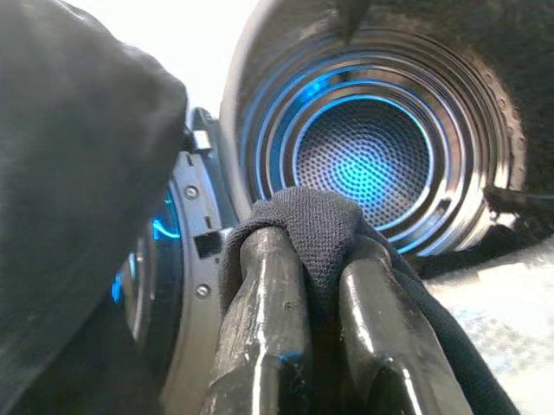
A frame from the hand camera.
Q1. Of the two, the surface at (387, 290) and the surface at (55, 124), which one is farther back?
A1. The surface at (55, 124).

Q2. What's the camera's distance to the surface at (94, 244)?
A2. ~18.4cm.

Q3. Tell me if the surface at (77, 319) is beyond 30cm from the camera. Yes or no?
A3. No.

Q4. Verify: the surface at (57, 120) has smaller depth from the camera than the surface at (44, 279). Yes or no?
A4. No.

Q5. the depth at the surface at (362, 401)?
A5. ~6.0cm.

Q6. Compute the norm of the vector from the surface at (57, 120) to the surface at (77, 319).
A6. ~10.9cm.

Q7. If I drew a straight line from the surface at (387, 290) to the surface at (362, 401), how long would it be?
A7. ~1.9cm.

